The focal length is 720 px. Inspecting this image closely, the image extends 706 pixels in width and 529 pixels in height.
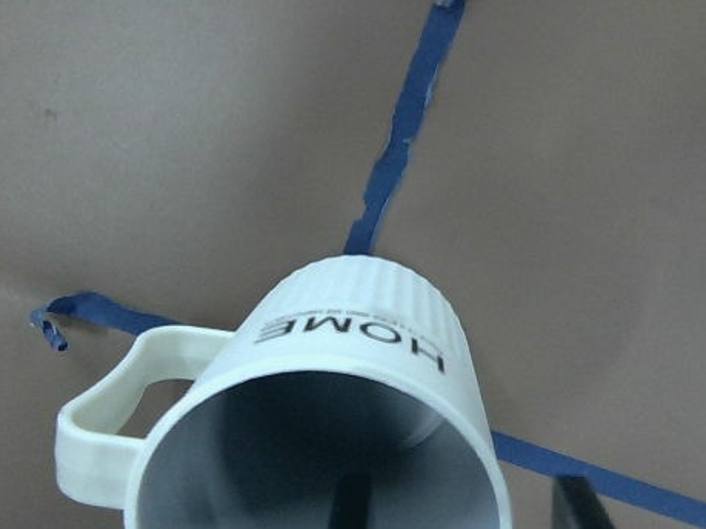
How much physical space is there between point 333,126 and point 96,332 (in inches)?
4.09

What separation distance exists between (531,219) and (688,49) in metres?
0.068

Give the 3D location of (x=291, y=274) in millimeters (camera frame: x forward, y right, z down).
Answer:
(228, -19, 3)

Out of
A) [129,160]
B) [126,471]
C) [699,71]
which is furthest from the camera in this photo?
[129,160]

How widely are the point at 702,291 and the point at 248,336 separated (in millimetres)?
152

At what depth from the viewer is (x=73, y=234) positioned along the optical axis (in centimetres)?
24.0

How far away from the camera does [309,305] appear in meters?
0.173

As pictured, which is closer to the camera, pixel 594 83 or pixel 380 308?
pixel 380 308

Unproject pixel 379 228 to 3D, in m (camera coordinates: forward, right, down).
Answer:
(0.230, 0.008, -0.012)

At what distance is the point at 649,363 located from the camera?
24.0cm

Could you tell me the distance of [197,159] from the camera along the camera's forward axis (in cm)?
23.0

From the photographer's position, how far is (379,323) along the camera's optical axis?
0.533 feet

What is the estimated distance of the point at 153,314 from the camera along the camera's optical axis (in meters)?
0.245

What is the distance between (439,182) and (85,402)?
0.386ft

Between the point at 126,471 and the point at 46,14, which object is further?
the point at 46,14

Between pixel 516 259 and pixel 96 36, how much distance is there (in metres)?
0.145

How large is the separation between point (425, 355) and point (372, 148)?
0.284ft

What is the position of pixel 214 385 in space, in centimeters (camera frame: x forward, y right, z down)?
(14.1, -2.6, 2.3)

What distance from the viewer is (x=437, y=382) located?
14.8 centimetres

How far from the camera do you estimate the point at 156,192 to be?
0.235m

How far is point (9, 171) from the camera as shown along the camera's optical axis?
236 millimetres

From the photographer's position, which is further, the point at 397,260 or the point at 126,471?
the point at 397,260

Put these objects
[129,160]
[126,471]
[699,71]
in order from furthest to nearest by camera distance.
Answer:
[129,160]
[699,71]
[126,471]
